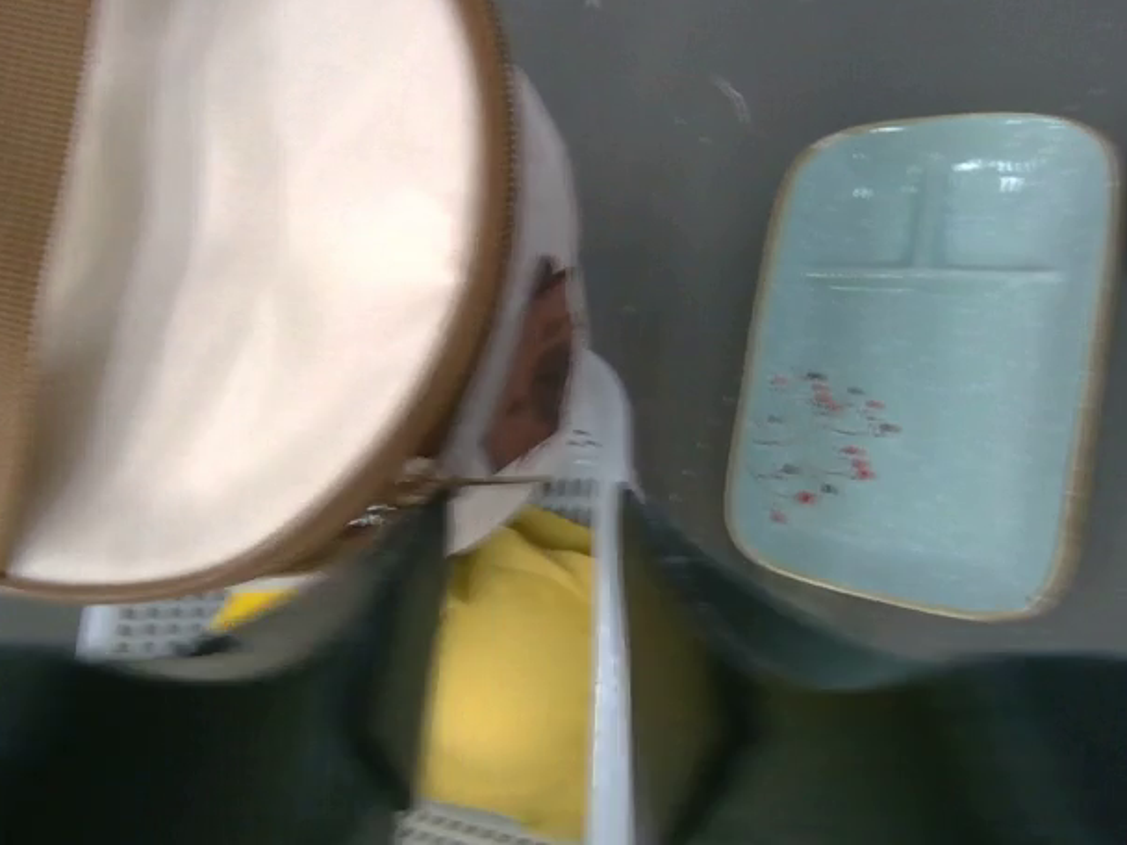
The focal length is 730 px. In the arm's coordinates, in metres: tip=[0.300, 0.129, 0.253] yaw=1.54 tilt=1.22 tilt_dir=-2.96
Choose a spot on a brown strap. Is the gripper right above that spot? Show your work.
Brown strap: at (4, 102)
Spot straight below the gripper: (532, 504)
Error right in the image: about -0.065 m
Error up in the image: about 0.067 m
Image right, in the arm's axes = (cos(yaw), sin(yaw)) = (cos(1.54), sin(1.54)) = (0.031, 1.000)
Image up, in the arm's axes = (-sin(yaw), cos(yaw)) = (-1.000, 0.031)
Move = error right * image right + error up * image up = -0.065 * (0.031, 1.000) + 0.067 * (-1.000, 0.031) = (-0.069, -0.063) m
Goal = tip + move = (0.300, 0.129) + (-0.069, -0.063) = (0.231, 0.066) m
Distance to move = sqrt((-0.069)^2 + (-0.063)^2) = 0.093 m
Lined up (within 0.02 m)? 0.093 >= 0.02, so no
